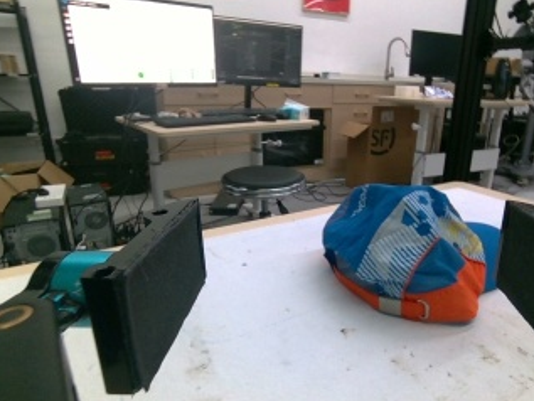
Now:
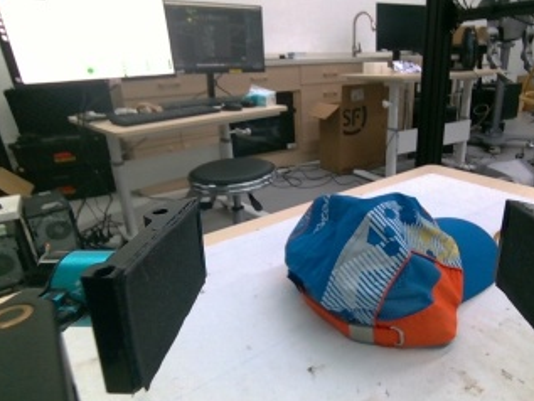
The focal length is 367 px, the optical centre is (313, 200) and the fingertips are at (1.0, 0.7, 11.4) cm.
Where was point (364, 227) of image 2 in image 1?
[400, 209]
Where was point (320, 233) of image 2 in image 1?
[357, 217]
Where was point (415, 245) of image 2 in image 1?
[443, 235]
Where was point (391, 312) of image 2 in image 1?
[419, 286]
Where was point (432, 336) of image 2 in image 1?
[455, 312]
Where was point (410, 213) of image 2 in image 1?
[440, 206]
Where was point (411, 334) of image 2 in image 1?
[436, 308]
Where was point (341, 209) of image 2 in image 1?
[378, 196]
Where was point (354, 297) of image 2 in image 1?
[387, 269]
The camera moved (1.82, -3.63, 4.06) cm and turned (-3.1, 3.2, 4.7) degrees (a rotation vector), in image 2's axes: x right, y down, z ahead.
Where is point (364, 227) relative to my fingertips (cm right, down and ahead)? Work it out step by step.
Same point in image 1: (400, 209)
Lens distortion: small
Without the rotation = (400, 209) rotated by (3.1, -3.2, -4.7) degrees = (378, 183)
Shift in y = 183 - 227 = -44 px
Pixels from centre = 183 - 200 = -17 px
Depth = (focal length * move down - pixels from centre * move ahead) / shift = (367 * (-3.63) - (-17) * 4.06) / (-44) = (-1332.21 - (-69.02)) / (-44) = -1263.19 / (-44) = 28.7 cm
Right of the camera = (x - centre x) * depth / focal length = (364 - 313) * 28.7 / 367 = 4.0 cm
Down from the camera = (y - centre y) * depth / focal length = (227 - 200) * 28.7 / 367 = 2.1 cm
From the fingertips = (right, down, depth) - fingertips = (4.0, 2.1, 28.7) - (1.0, 0.7, 11.4) = (3.0, 1.4, 17.3) cm
Between the fingers? no
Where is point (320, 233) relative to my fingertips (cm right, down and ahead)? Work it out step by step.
Same point in image 1: (357, 217)
Lens distortion: small
Without the rotation = (357, 217) rotated by (3.1, -3.2, -4.7) degrees = (337, 194)
Shift in y = 194 - 233 = -39 px
Pixels from centre = 194 - 200 = -6 px
Depth = (focal length * move down - pixels from centre * move ahead) / shift = (367 * (-3.63) - (-6) * 4.06) / (-39) = (-1332.21 - (-24.36)) / (-39) = -1307.85 / (-39) = 33.5 cm
Right of the camera = (x - centre x) * depth / focal length = (320 - 313) * 33.5 / 367 = 0.6 cm
Down from the camera = (y - centre y) * depth / focal length = (233 - 200) * 33.5 / 367 = 3.0 cm
From the fingertips = (right, down, depth) - fingertips = (0.6, 3.0, 33.5) - (1.0, 0.7, 11.4) = (-0.4, 2.3, 22.1) cm
Between the fingers? no
